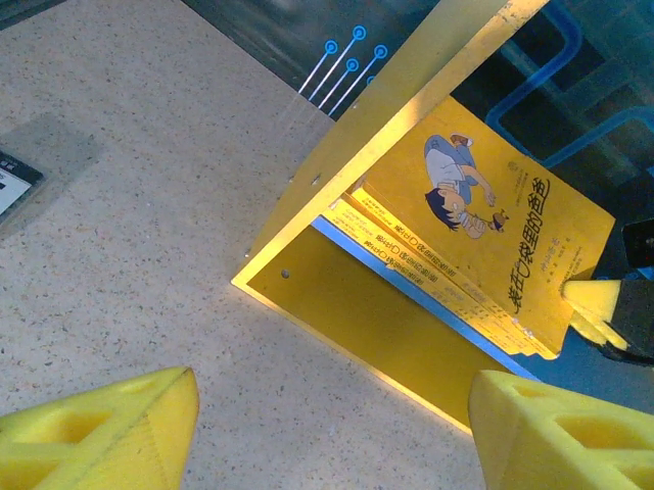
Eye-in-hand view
> is the camera less than 500 mm away from the side panel at (388,123)
Options: No | Yes
Yes
> How far back from the lens is the yellow books at (480,219)?
Options: 217 mm | 312 mm | 151 mm | 105 mm
312 mm
> Say the depth of the spot at pixel (283,449).
Options: 128 mm | 79 mm | 343 mm | 210 mm
343 mm
> Tell me: the spot at pixel (126,156) or the spot at pixel (35,206), which is nearer the camera?
Options: the spot at pixel (35,206) | the spot at pixel (126,156)
the spot at pixel (35,206)
> how much further back is the spot at pixel (637,167) compared to the spot at pixel (534,390)
Options: 469 mm | 1268 mm | 771 mm
469 mm
> depth from camera for the spot at pixel (432,174)
Options: 304 mm | 171 mm | 540 mm
304 mm
> Report the depth value at the spot at pixel (80,300).
Options: 607 mm | 308 mm | 156 mm | 79 mm
308 mm
> What's the straight distance from the yellow books at (480,219) over to the side panel at (388,123)?
Options: 135 mm | 408 mm | 282 mm | 195 mm
135 mm
